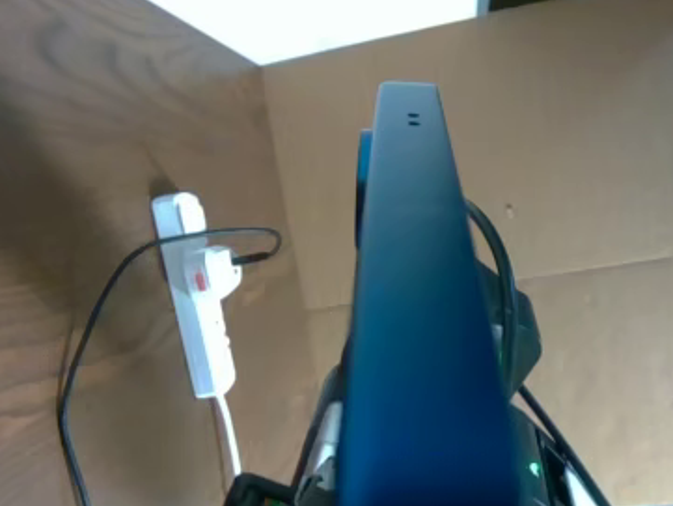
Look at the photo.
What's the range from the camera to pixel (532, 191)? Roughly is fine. 92 centimeters
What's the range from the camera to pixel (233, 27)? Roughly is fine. 82 centimeters
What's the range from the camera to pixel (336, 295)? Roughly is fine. 102 centimeters
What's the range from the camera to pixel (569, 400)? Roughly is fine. 94 centimeters
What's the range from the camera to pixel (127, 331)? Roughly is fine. 53 centimeters
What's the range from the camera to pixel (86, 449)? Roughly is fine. 45 centimeters
